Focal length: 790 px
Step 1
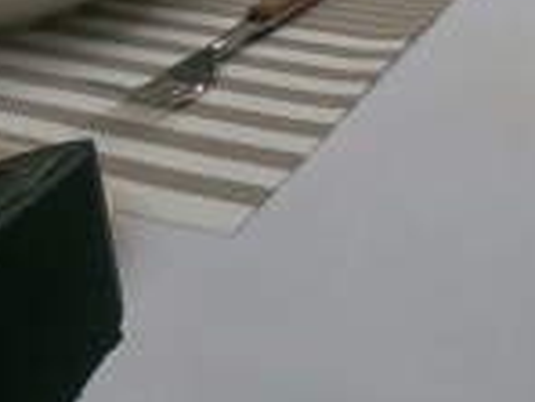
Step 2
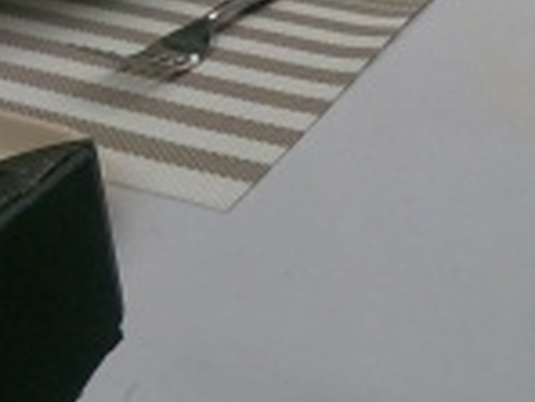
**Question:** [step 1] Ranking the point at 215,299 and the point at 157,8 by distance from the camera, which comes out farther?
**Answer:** The point at 157,8.

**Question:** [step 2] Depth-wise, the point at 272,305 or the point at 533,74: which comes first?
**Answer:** The point at 272,305.

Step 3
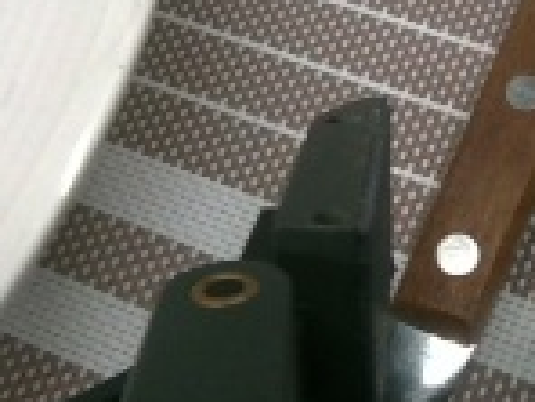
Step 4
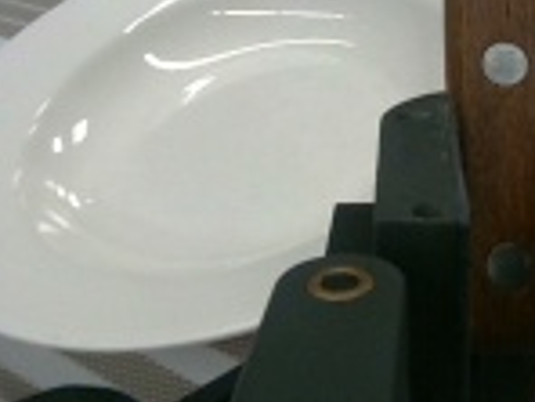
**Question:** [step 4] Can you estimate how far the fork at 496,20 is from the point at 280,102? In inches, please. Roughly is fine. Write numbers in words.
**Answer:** Eight inches.

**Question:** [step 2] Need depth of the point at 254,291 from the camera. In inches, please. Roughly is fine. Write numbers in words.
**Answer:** Eight inches.

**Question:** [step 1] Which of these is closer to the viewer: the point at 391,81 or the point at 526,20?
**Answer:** The point at 391,81.

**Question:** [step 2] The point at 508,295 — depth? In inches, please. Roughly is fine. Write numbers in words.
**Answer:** Eight inches.

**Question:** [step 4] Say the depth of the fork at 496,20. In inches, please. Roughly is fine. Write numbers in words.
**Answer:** Four inches.

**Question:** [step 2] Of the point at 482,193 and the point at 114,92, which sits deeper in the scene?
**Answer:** The point at 114,92.

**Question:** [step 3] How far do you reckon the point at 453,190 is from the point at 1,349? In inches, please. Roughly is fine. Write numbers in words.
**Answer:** Three inches.

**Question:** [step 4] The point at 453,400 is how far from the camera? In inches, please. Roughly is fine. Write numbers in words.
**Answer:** Three inches.

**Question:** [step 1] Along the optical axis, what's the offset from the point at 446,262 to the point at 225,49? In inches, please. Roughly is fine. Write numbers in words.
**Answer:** Five inches.

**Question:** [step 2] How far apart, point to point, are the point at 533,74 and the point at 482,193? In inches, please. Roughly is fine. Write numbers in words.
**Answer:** Three inches.

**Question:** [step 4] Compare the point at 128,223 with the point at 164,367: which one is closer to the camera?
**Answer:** The point at 164,367.

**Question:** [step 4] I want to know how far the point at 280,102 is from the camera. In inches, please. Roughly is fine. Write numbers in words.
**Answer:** Twelve inches.

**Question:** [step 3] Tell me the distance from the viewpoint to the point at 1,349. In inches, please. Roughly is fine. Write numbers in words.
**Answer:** Five inches.

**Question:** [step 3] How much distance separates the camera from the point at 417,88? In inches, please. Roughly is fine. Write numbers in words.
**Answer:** Five inches.

